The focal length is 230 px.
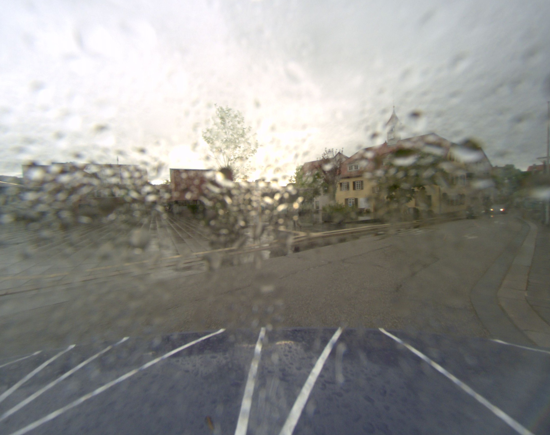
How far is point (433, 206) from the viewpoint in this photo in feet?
107

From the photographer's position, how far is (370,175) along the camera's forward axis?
1518 inches

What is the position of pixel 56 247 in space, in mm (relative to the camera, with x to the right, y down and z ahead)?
(-9590, 1314, 9566)

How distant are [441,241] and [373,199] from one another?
93.9ft

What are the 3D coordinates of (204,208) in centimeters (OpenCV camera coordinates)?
(-1561, -192, 4956)

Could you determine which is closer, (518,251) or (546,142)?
(518,251)

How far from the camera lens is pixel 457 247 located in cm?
1020

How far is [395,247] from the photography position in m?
10.4

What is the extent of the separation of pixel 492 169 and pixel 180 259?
3819 inches

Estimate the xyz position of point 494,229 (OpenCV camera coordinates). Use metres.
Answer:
(15.13, 0.85, 16.74)

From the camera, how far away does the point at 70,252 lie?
872 cm

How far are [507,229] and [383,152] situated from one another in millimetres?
27281

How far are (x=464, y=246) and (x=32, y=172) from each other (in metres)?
60.5

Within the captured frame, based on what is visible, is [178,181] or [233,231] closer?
[233,231]

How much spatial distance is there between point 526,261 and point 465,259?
1.46 metres

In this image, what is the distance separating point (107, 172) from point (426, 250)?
7157 cm

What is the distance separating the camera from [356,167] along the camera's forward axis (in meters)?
41.8

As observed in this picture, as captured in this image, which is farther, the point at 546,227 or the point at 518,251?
the point at 546,227

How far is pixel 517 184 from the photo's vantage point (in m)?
58.1

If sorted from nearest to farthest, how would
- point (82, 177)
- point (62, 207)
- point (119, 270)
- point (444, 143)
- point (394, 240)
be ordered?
point (119, 270) < point (394, 240) < point (444, 143) < point (62, 207) < point (82, 177)

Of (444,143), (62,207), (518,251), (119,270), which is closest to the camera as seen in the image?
(119,270)

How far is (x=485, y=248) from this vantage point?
9.91 metres

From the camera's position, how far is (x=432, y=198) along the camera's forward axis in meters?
32.5
